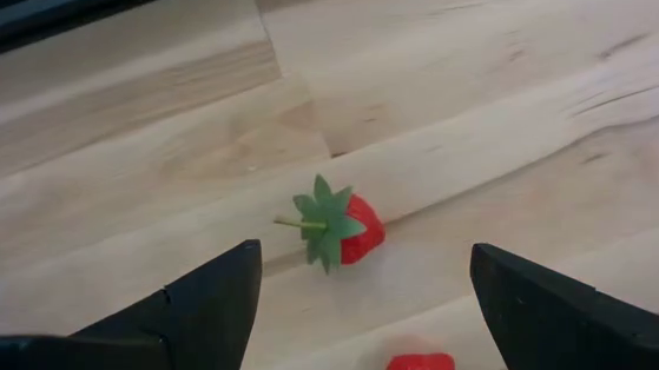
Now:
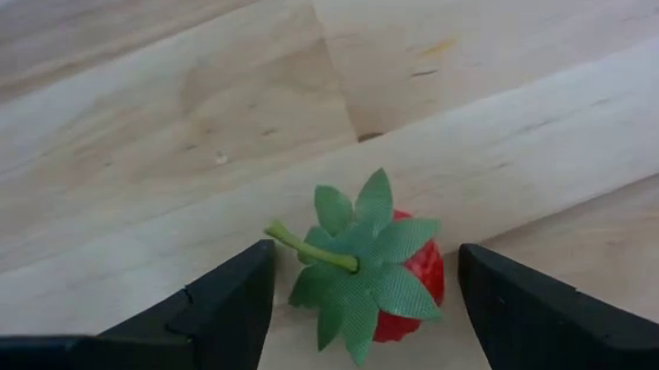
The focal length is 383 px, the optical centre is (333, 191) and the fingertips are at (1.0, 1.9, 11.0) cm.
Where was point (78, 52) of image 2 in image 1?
[171, 105]
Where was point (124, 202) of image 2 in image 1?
[191, 193]
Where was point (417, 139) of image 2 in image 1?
[367, 155]
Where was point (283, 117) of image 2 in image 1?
[288, 143]
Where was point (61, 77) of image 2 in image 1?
[160, 119]
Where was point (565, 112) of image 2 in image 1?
[449, 141]
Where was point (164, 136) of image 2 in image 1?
[218, 154]
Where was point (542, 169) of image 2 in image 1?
[438, 172]
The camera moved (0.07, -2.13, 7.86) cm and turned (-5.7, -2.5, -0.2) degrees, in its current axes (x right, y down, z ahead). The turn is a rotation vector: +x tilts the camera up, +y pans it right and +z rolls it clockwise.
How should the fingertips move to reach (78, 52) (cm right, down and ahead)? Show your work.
Match in image 1: (171, 105)
Lens distortion: small
Corrected for the turn = (171, 105) rotated by (5.7, 2.5, 0.2) degrees = (187, 65)
Parallax in x = 187 - 78 = 109 px
Pixels from centre = 187 - 333 = -146 px
Depth = (focal length × move right - pixels from centre × move ahead) / parallax = (383 × 0.07 - (-146) × 7.86) / 109 = (26.81 - (-1147.56)) / 109 = 1174.37 / 109 = 10.8 cm
Right of the camera = (x - centre x) × depth / focal length = (78 - 333) × 10.8 / 383 = -7.2 cm
Down from the camera = (y - centre y) × depth / focal length = (52 - 191) × 10.8 / 383 = -3.9 cm
Offset = (right, down, depth) - fingertips = (-7.2, -3.9, 10.8) - (1.0, 1.9, 11.0) = (-8.2, -5.8, -0.2) cm
Would closing now pinch that exact spot? no
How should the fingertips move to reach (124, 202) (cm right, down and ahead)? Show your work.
Match in image 1: (191, 193)
Lens distortion: small
Corrected for the turn = (191, 193) rotated by (5.7, 2.5, 0.2) degrees = (209, 155)
Parallax in x = 209 - 124 = 85 px
Pixels from centre = 209 - 333 = -124 px
Depth = (focal length × move right - pixels from centre × move ahead) / parallax = (383 × 0.07 - (-124) × 7.86) / 85 = (26.81 - (-974.64)) / 85 = 1001.45 / 85 = 11.8 cm
Right of the camera = (x - centre x) × depth / focal length = (124 - 333) × 11.8 / 383 = -6.4 cm
Down from the camera = (y - centre y) × depth / focal length = (202 - 191) × 11.8 / 383 = 0.3 cm
Offset = (right, down, depth) - fingertips = (-6.4, 0.3, 11.8) - (1.0, 1.9, 11.0) = (-7.4, -1.6, 0.8) cm
Would closing now pinch that exact spot? no
